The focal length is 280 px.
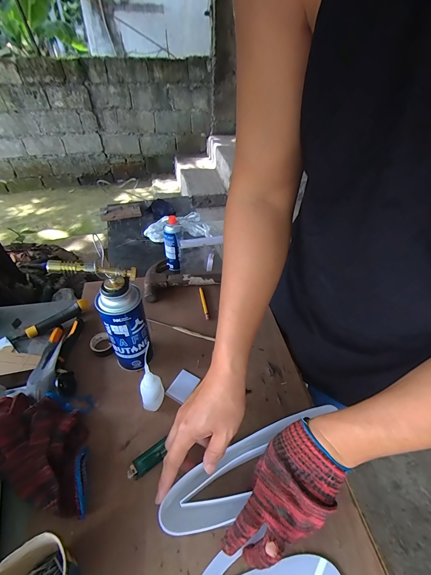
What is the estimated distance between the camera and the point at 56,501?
1.133 ft

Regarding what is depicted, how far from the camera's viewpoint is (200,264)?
0.782m

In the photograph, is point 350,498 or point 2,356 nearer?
point 350,498

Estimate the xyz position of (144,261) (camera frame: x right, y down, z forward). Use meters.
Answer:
(-0.267, -0.098, 1.043)

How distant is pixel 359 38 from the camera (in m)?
0.182

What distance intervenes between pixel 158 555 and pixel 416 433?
1.071ft

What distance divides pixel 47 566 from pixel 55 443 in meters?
0.125

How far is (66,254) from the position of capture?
1.816 m

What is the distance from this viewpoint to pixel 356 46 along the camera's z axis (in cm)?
18.5

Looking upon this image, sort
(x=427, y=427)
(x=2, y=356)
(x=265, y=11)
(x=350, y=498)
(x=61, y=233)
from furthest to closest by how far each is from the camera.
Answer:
1. (x=61, y=233)
2. (x=2, y=356)
3. (x=350, y=498)
4. (x=427, y=427)
5. (x=265, y=11)

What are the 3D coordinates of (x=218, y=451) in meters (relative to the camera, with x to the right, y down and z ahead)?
(0.003, 0.205, 0.347)

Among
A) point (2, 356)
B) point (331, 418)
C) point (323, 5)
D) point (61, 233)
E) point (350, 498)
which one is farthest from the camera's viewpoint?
point (61, 233)

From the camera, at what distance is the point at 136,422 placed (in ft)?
1.442

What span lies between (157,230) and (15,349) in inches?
27.02

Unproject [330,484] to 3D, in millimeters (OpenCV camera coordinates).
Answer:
(133, 229, 321)

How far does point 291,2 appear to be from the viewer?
188 mm

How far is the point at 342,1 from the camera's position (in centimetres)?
17.5

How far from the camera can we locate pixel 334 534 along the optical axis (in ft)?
1.144

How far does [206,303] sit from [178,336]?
113 mm

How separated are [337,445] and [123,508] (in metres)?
0.281

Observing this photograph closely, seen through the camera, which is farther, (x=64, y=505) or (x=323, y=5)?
(x=64, y=505)

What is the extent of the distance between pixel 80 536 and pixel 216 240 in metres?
0.629

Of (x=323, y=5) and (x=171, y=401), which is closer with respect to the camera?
(x=323, y=5)
